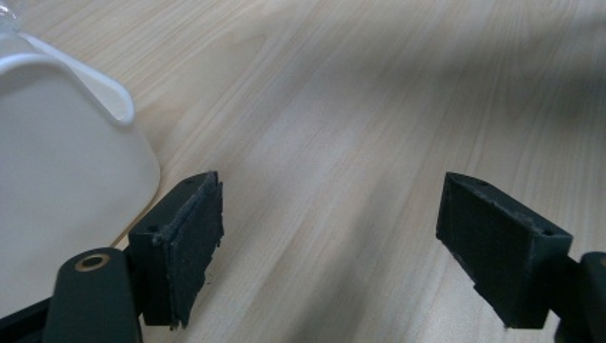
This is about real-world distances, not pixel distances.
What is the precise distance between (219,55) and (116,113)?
0.105 meters

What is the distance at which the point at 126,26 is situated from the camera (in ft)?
0.718

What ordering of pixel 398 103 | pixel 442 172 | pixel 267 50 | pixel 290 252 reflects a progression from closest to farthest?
pixel 290 252, pixel 442 172, pixel 398 103, pixel 267 50

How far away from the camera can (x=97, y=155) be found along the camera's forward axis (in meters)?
0.100

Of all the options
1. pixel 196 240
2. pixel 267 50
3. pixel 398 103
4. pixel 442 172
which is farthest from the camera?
pixel 267 50

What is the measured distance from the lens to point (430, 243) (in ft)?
0.478

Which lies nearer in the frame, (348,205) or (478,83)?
(348,205)

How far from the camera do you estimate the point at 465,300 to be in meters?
0.133

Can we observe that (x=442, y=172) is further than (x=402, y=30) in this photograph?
No

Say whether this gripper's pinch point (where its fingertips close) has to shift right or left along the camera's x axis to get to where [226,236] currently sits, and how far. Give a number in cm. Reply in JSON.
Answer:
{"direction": "left", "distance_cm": 4.6}

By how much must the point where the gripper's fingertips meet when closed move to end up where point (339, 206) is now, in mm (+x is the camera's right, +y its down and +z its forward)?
(8, 10, 41)

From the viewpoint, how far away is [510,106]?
0.189 meters

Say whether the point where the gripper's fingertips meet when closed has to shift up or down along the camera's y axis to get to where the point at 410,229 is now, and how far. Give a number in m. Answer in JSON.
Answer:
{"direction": "down", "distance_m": 0.020}

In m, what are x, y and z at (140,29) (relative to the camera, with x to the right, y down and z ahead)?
(-0.115, -0.101, 0.218)

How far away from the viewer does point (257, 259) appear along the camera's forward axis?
0.462ft

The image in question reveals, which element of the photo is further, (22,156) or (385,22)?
(385,22)

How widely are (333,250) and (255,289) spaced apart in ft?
0.128

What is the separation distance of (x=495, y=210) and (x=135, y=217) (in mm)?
140

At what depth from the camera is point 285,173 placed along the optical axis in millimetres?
163

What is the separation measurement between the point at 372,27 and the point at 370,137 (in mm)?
98

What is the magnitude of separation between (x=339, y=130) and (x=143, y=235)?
0.430 ft

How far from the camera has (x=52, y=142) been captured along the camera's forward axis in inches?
3.33

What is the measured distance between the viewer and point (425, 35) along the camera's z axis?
0.220 m

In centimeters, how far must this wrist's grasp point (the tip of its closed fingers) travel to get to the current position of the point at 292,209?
4.4

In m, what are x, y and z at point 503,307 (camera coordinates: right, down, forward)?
(0.047, 0.032, 0.072)

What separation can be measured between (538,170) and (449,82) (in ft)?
0.240

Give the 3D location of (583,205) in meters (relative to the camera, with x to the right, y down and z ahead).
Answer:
(0.143, 0.017, 0.157)
